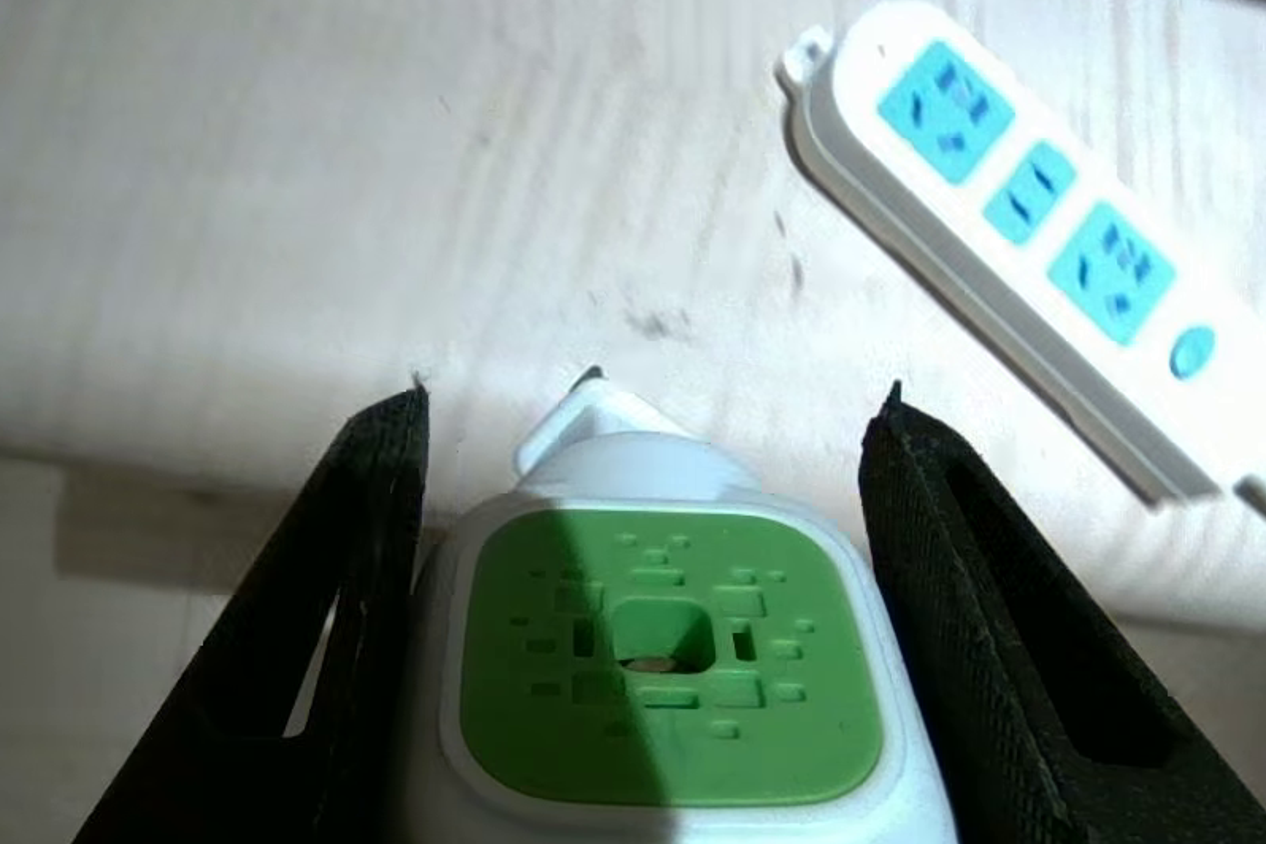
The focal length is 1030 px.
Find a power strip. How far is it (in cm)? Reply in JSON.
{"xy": [1049, 240], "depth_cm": 28.3}
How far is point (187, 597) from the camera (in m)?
0.945
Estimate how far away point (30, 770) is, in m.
0.904
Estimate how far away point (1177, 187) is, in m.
0.326
